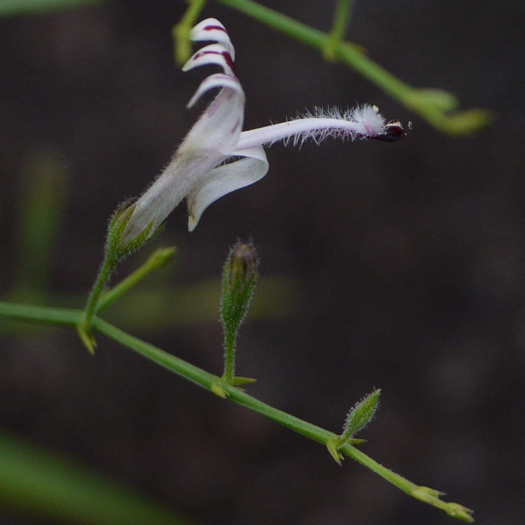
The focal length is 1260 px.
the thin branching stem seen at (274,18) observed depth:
0.076 meters
